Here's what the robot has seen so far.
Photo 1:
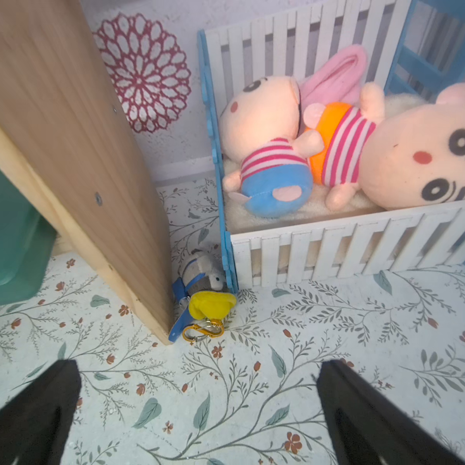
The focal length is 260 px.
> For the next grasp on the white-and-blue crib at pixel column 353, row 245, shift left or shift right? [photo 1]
Right.
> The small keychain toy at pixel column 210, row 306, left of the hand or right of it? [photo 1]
Right.
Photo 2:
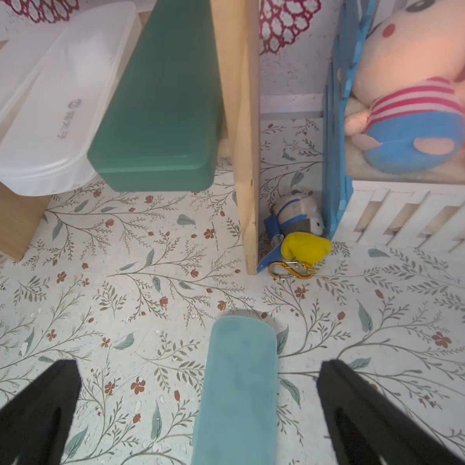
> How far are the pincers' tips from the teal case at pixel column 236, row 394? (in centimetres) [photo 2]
21.0 centimeters.
